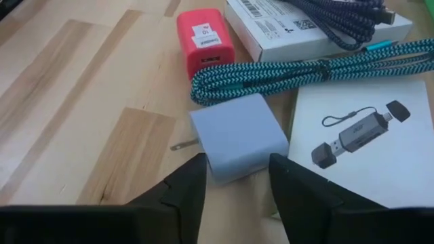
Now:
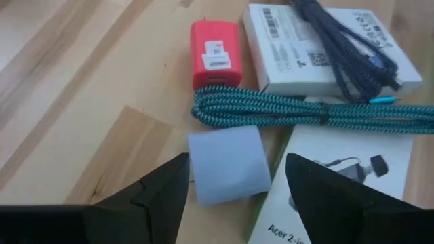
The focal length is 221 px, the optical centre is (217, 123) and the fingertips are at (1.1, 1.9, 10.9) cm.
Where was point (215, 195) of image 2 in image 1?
[232, 166]
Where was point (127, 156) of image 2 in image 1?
[133, 154]
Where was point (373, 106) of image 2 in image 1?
[371, 51]
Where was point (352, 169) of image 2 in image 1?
[371, 119]
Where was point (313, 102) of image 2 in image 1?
[311, 61]
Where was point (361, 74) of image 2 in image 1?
[349, 18]
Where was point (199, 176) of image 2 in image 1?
[211, 151]
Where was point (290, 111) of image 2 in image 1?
[290, 72]
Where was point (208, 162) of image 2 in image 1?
[218, 135]
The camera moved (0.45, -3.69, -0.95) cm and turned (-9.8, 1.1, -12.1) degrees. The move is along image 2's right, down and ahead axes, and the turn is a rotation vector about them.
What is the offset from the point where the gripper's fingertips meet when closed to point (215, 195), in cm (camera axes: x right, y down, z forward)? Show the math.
Match in image 1: (232, 166)
Lens distortion: small
Without the rotation = (232, 166) rotated by (9.8, -1.1, 12.1) degrees = (222, 130)
Parallax in y = 130 - 195 = -65 px
Pixels from centre = 130 - 123 = 7 px
Depth = (focal length * move down - pixels from centre * move ahead) / parallax = (221 * (-3.69) - 7 * (-0.95)) / (-65) = (-815.49 - (-6.65)) / (-65) = -808.84 / (-65) = 12.4 cm
Right of the camera = (x - centre x) * depth / focal length = (215 - 217) * 12.4 / 221 = -0.1 cm
Down from the camera = (y - centre y) * depth / focal length = (195 - 123) * 12.4 / 221 = 4.0 cm
Offset = (right, down, depth) - fingertips = (-0.1, 4.0, 12.4) - (1.1, 1.9, 10.9) = (-1.2, 2.1, 1.5) cm
Would closing now pinch that exact spot? no
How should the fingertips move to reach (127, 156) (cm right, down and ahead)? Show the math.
Match in image 1: (133, 154)
Lens distortion: small
Without the rotation = (133, 154) rotated by (9.8, -1.1, 12.1) degrees = (128, 98)
Parallax in y = 98 - 156 = -58 px
Pixels from centre = 98 - 123 = -25 px
Depth = (focal length * move down - pixels from centre * move ahead) / parallax = (221 * (-3.69) - (-25) * (-0.95)) / (-58) = (-815.49 - 23.75) / (-58) = -839.24 / (-58) = 14.5 cm
Right of the camera = (x - centre x) * depth / focal length = (127 - 217) * 14.5 / 221 = -5.9 cm
Down from the camera = (y - centre y) * depth / focal length = (156 - 123) * 14.5 / 221 = 2.2 cm
Offset = (right, down, depth) - fingertips = (-5.9, 2.2, 14.5) - (1.1, 1.9, 10.9) = (-7.0, 0.3, 3.6) cm
Would closing now pinch that exact spot? no
